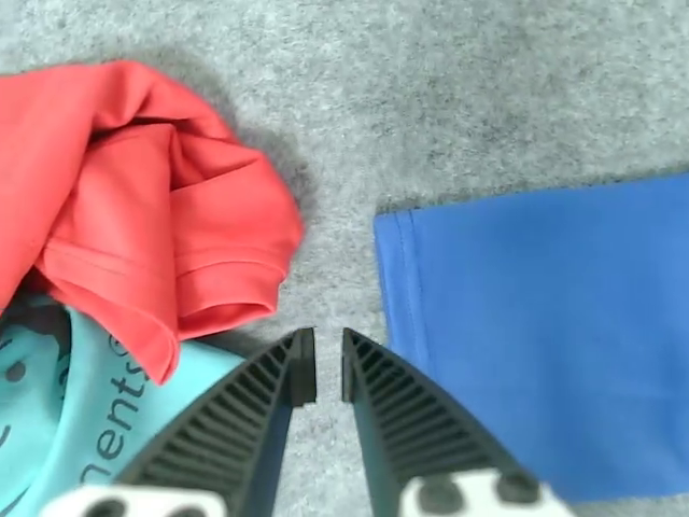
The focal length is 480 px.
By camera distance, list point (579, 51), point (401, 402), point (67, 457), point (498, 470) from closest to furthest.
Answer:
point (498, 470), point (401, 402), point (67, 457), point (579, 51)

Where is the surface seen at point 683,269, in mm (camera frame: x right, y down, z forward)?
(164, 5, 234)

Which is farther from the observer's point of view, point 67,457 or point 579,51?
point 579,51

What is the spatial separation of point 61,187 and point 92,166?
0.01 m

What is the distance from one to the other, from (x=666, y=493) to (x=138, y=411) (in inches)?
10.23

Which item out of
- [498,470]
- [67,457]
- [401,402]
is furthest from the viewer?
[67,457]

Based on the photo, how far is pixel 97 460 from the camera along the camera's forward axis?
0.20 meters

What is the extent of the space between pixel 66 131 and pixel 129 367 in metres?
0.10

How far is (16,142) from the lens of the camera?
0.20 meters

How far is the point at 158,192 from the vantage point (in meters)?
0.20

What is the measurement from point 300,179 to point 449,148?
0.245 ft

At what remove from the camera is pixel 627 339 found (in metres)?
0.24

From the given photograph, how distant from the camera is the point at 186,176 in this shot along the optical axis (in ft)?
0.72

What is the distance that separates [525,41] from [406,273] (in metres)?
0.12

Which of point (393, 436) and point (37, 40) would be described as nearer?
point (393, 436)

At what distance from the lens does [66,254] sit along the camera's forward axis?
0.635ft

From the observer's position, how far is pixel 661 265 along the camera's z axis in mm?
235

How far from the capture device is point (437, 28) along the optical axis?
9.17 inches

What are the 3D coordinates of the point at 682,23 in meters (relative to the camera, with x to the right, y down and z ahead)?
(0.158, -0.110, 0.225)

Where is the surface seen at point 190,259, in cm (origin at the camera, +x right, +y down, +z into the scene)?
(-6.2, 0.0, 19.7)

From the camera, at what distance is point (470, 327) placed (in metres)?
0.24

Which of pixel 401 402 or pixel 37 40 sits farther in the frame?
pixel 37 40

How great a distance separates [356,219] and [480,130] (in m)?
0.07
